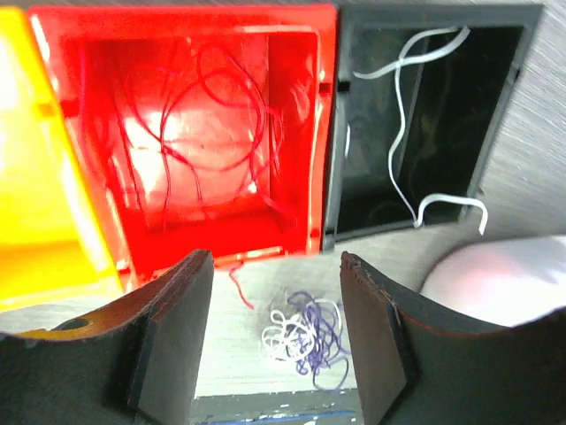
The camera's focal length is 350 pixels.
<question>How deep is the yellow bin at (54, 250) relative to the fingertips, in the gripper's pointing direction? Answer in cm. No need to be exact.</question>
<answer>6 centimetres.</answer>
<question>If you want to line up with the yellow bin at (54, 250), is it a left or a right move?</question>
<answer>Left.</answer>
